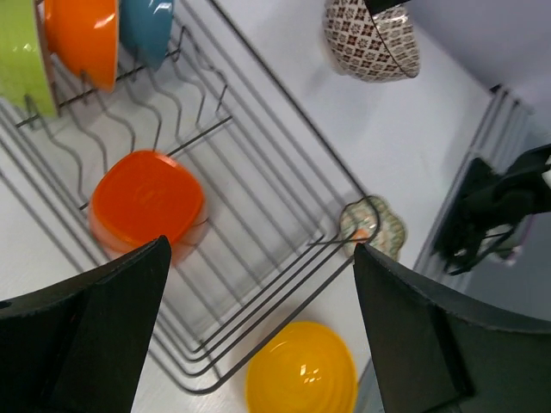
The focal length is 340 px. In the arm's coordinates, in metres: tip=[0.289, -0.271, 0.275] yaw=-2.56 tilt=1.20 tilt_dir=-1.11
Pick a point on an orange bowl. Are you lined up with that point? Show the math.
Orange bowl: pixel (148, 198)
Spot straight below the gripper: (199, 287)
Error right in the image ≈ -0.060 m
Error up in the image ≈ 0.067 m
Image right, in the arm's axes = (cos(yaw), sin(yaw)) = (cos(-2.56), sin(-2.56)) = (-0.836, -0.549)
Image up, in the arm's axes = (-sin(yaw), cos(yaw)) = (0.549, -0.836)
Move = error right × image right + error up × image up = -0.060 × (-0.836, -0.549) + 0.067 × (0.549, -0.836) = (0.087, -0.023) m
Target = tip + move = (0.289, -0.271) + (0.087, -0.023) = (0.376, -0.294) m
Distance to move = √(0.087² + (-0.023)²) = 0.090 m
Lined up (within 0.02 m)? 0.090 ≥ 0.02, so no
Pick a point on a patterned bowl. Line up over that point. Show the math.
Patterned bowl: pixel (358, 214)
Spot straight below the gripper: (199, 287)
Error right in the image ≈ 0.202 m
Error up in the image ≈ 0.104 m
Image right, in the arm's axes = (cos(yaw), sin(yaw)) = (cos(-2.56), sin(-2.56)) = (-0.836, -0.549)
Image up, in the arm's axes = (-sin(yaw), cos(yaw)) = (0.549, -0.836)
Move = error right × image right + error up × image up = 0.202 × (-0.836, -0.549) + 0.104 × (0.549, -0.836) = (-0.112, -0.198) m
Target = tip + move = (0.289, -0.271) + (-0.112, -0.198) = (0.177, -0.469) m
Distance to move = √((-0.112)² + (-0.198)²) = 0.227 m
Lined up already (within 0.02 m)? 0.227 ≥ 0.02, so no
